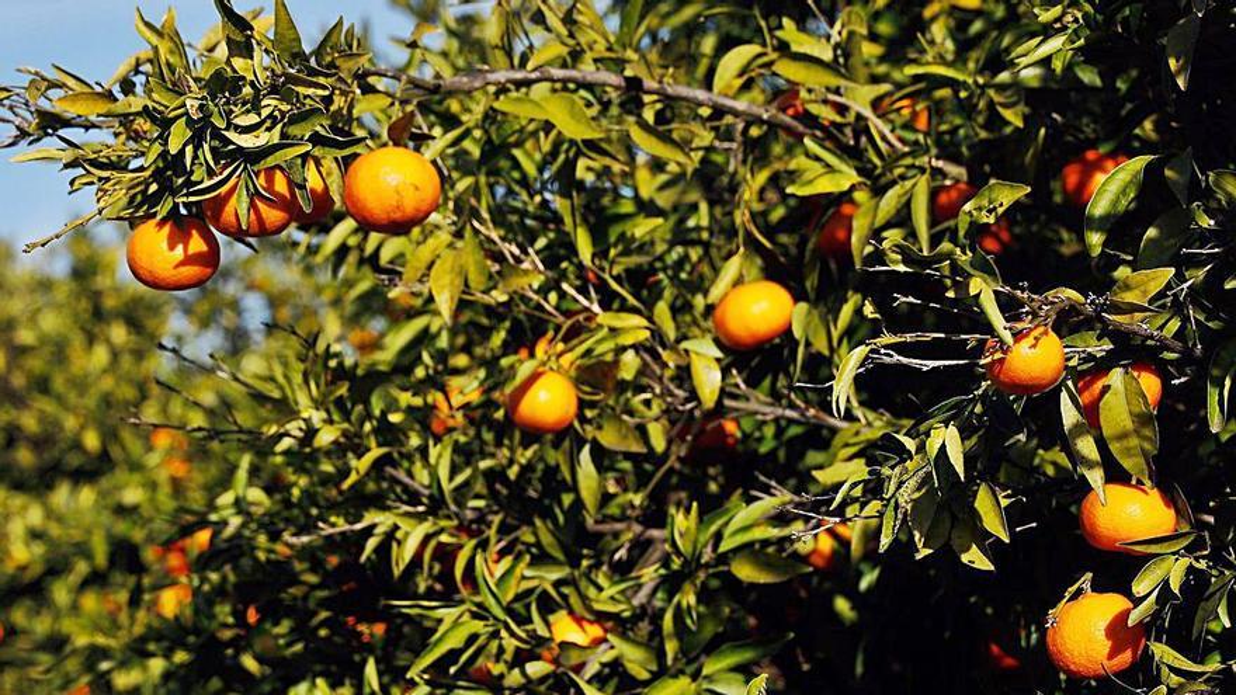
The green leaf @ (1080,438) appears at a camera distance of 1.07 metres.
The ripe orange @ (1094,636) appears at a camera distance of 1.10 metres.
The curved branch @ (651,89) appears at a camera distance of 1.37 metres.
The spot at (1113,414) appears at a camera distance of 1.07 metres.
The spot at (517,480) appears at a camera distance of 1.58 metres.
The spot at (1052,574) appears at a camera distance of 1.30 metres.
